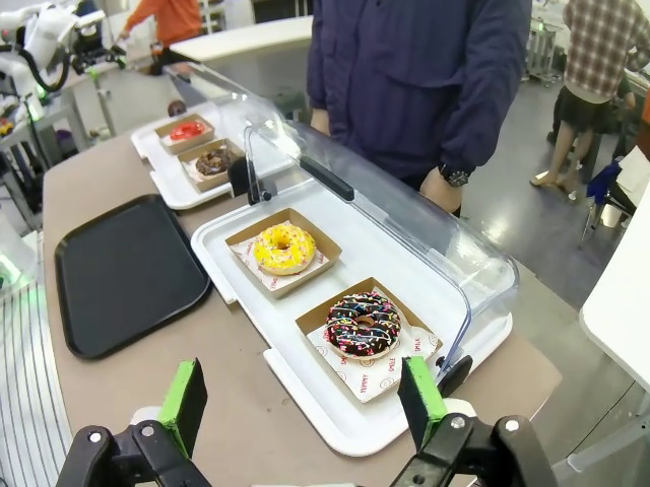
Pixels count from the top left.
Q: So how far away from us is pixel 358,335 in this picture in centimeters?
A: 43.3cm
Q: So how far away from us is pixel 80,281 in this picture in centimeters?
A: 55.5cm
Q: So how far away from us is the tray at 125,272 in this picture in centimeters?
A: 56.9cm
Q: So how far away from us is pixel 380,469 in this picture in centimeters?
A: 35.4cm
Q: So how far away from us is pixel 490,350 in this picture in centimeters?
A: 42.5cm
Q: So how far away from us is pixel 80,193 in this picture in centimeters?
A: 75.5cm
